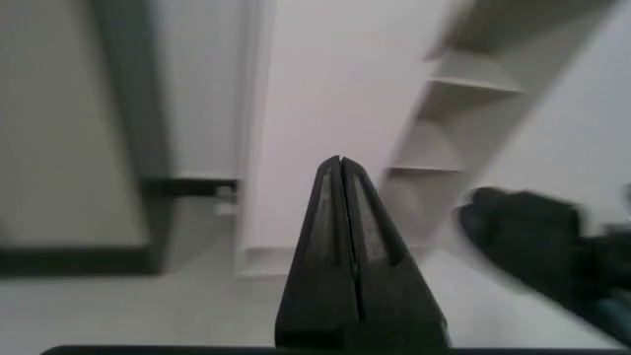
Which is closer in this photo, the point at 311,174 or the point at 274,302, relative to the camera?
the point at 311,174

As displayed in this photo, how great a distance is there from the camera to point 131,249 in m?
0.636

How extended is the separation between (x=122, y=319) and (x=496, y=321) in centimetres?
95.3

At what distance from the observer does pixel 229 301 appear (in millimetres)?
799

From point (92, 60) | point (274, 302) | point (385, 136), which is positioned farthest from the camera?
point (274, 302)

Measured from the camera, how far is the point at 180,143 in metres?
0.809

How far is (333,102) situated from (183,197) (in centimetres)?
64.1

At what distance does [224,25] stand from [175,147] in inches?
13.00

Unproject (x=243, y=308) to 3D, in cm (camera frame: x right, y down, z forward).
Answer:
(-17.5, 31.1, 79.1)

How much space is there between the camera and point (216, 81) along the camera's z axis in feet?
2.366

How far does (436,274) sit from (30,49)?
98.1cm

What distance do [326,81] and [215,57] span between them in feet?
1.172

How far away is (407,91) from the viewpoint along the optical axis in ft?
1.589

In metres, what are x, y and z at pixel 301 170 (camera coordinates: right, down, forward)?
(-0.022, -0.021, 0.558)

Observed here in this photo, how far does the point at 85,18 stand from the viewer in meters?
0.352

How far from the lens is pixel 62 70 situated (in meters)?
0.386

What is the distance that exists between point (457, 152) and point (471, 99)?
0.410ft

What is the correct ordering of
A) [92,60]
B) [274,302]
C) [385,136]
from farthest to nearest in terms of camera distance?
[274,302], [385,136], [92,60]

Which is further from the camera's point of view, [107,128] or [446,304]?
[446,304]

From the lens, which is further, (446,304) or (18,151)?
(446,304)

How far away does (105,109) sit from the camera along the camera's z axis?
43.0 cm

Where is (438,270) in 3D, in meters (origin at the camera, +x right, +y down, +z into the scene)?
(0.365, 0.259, 0.938)

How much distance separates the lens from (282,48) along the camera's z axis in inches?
16.16
